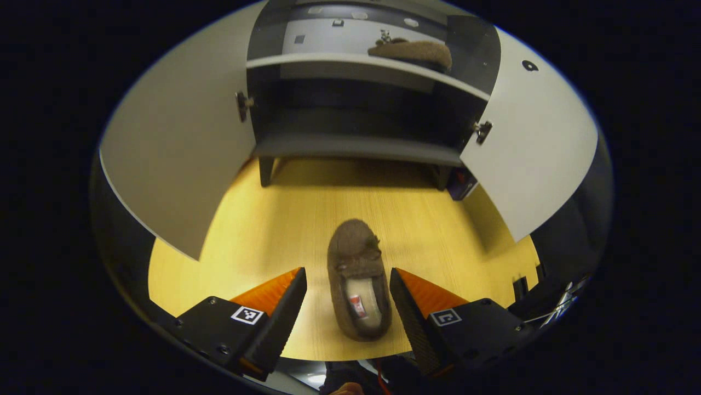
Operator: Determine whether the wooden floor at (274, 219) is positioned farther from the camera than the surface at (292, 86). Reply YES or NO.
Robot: NO
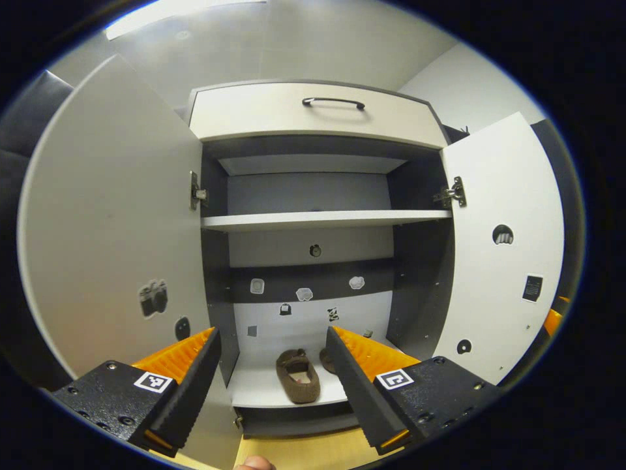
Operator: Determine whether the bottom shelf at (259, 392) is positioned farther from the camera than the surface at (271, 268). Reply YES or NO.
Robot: NO
